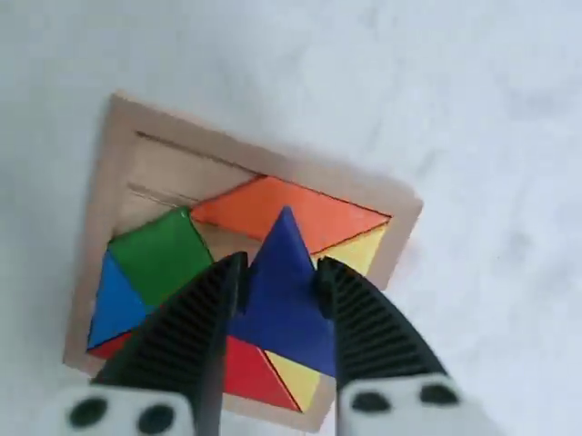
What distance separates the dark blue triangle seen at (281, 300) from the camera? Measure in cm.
approximately 13.3 cm

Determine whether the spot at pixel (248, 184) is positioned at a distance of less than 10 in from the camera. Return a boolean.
true

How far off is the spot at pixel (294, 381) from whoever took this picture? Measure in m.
approximately 0.175 m

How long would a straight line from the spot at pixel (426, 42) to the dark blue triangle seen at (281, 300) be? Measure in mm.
approximately 100 mm

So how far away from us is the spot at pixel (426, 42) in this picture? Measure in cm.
approximately 14.0 cm

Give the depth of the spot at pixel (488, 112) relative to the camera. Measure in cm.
approximately 14.6 cm

